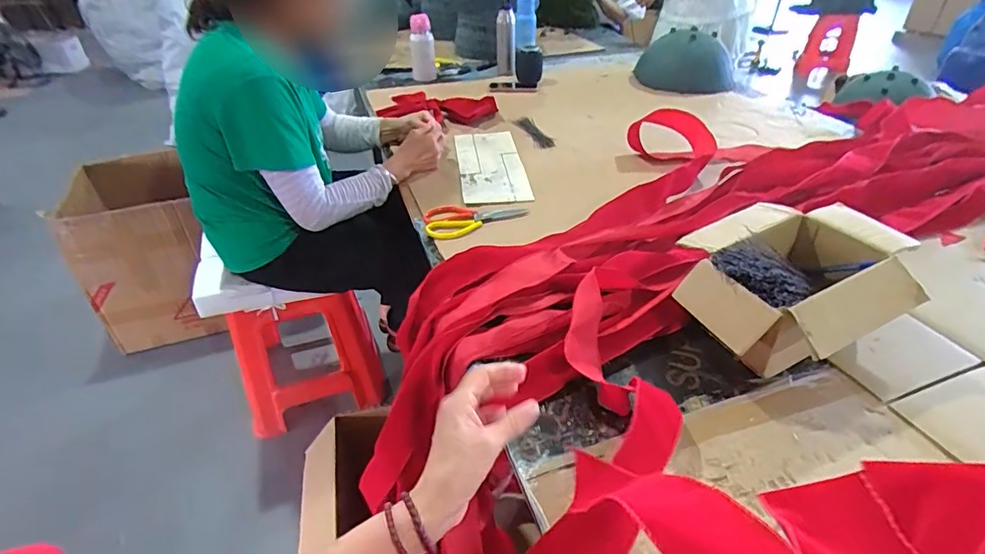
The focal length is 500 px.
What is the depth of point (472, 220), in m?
0.94
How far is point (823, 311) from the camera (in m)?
0.61
